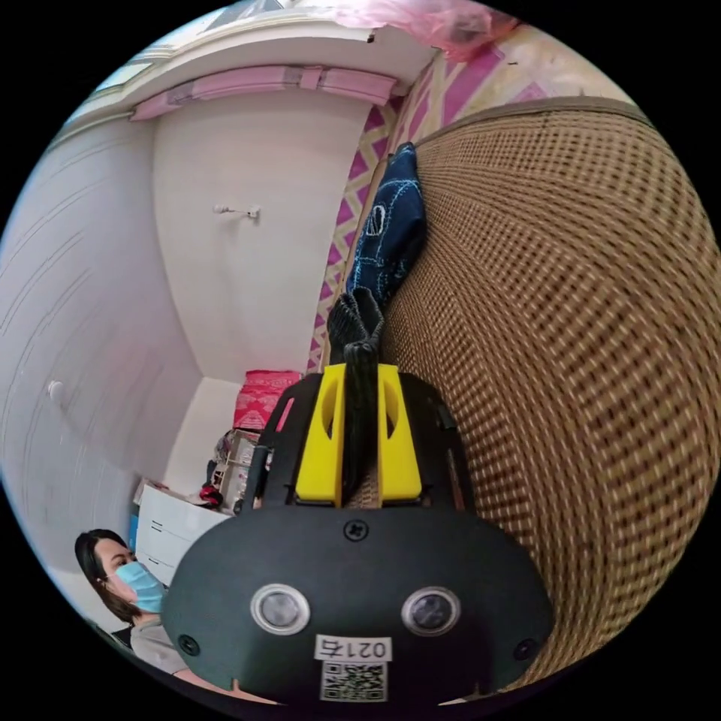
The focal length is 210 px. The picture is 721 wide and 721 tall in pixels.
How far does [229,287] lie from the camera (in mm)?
2043

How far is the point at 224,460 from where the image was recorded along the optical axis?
2.606 m

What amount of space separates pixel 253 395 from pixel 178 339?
1455 millimetres

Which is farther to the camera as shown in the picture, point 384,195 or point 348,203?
point 348,203

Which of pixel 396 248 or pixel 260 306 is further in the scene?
pixel 260 306

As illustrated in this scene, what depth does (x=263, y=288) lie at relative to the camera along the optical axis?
81.73 inches

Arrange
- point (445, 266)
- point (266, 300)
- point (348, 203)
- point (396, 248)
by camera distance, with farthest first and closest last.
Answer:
point (266, 300)
point (348, 203)
point (396, 248)
point (445, 266)

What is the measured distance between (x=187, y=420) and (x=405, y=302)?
13.828ft

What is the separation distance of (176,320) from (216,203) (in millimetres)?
1835

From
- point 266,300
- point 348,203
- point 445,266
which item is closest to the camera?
point 445,266

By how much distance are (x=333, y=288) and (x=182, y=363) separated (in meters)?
2.735

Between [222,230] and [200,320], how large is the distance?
1.403 m

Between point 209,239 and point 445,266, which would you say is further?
point 209,239

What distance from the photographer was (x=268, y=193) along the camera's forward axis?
131.8 cm

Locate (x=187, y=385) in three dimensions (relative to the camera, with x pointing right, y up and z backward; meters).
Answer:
(-3.004, -0.321, -2.907)

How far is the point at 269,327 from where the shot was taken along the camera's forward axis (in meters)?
2.538

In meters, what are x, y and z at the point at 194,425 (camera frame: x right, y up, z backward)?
(-2.891, -0.998, -2.888)

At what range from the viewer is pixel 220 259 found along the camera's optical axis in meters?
1.764

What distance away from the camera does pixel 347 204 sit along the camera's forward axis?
4.697 feet

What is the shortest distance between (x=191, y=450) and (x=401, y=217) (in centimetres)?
404.7

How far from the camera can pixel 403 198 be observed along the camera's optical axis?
0.177 meters

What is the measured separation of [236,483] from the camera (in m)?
2.540

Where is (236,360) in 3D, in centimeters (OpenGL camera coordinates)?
(-202.7, 9.5, -305.6)
